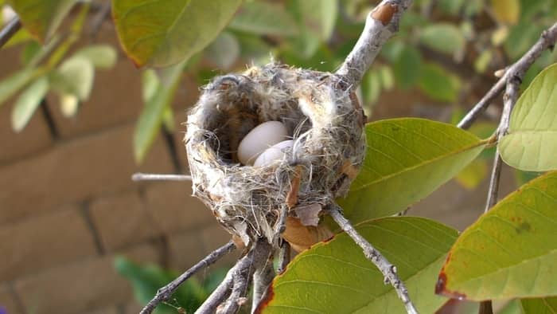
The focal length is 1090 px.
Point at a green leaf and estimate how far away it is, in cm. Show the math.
Position in the image: (407, 164)
Endpoints: (341, 206), (464, 131)
Size in pixels = √((464 − 341)² + (206 − 131)²) = 144 px
Real size ≈ 3.0 cm
Depth = focal length × real size ÷ size in pixels = 1090 × 3.0 ÷ 144 = 22.7 cm
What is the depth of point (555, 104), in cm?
21.4
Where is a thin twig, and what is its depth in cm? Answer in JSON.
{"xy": [160, 177], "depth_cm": 22.9}
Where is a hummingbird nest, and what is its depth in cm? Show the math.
Position in the image: (301, 165)
Endpoints: (194, 195), (355, 96)
Size in pixels = √((355 − 194)² + (195 − 96)²) = 189 px
Real size ≈ 4.0 cm
Depth = focal length × real size ÷ size in pixels = 1090 × 4.0 ÷ 189 = 23.1 cm
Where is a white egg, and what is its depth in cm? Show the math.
Position in the image: (260, 140)
Endpoints: (238, 158), (283, 124)
Size in pixels = √((283 − 238)² + (158 − 124)²) = 56 px
Real size ≈ 1.4 cm
Depth = focal length × real size ÷ size in pixels = 1090 × 1.4 ÷ 56 = 27.2 cm
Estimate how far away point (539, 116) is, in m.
0.21
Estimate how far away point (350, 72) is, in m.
0.23
